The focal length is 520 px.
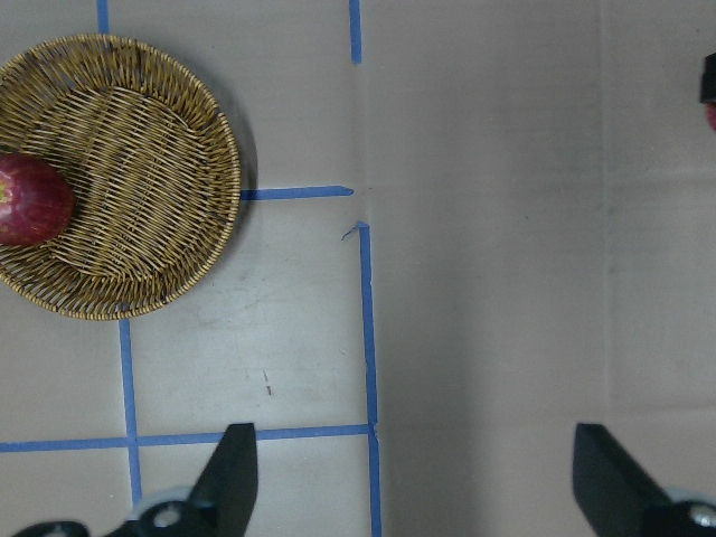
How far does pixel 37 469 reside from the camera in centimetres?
51.0

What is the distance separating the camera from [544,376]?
51.8 centimetres

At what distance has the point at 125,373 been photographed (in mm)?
507

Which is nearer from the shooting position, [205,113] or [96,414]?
[205,113]

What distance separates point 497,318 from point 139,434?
37.2 cm

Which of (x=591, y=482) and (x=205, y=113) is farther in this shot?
(x=205, y=113)

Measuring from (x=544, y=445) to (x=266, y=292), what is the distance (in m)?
0.317

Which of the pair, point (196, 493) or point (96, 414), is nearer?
point (196, 493)

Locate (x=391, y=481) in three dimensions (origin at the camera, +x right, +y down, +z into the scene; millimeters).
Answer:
(30, 212, 520)

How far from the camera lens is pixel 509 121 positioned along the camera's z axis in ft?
1.658

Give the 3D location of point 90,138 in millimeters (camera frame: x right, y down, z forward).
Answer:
(-256, -125, 489)

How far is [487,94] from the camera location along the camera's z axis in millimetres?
504

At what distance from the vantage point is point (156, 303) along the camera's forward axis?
1.524 ft

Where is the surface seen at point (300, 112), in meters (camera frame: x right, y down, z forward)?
(-0.059, -0.152, 0.500)

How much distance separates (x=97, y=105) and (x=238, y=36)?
0.485 feet

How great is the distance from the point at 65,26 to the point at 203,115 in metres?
0.165

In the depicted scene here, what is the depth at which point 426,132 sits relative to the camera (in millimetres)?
504

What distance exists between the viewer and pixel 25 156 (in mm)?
439

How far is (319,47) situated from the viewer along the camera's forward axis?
49.8 cm

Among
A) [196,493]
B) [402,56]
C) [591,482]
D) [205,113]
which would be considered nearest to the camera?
[196,493]

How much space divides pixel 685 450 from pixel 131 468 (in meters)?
0.557

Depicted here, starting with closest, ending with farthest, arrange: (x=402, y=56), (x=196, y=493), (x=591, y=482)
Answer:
(x=196, y=493) < (x=591, y=482) < (x=402, y=56)

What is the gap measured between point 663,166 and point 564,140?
104 millimetres
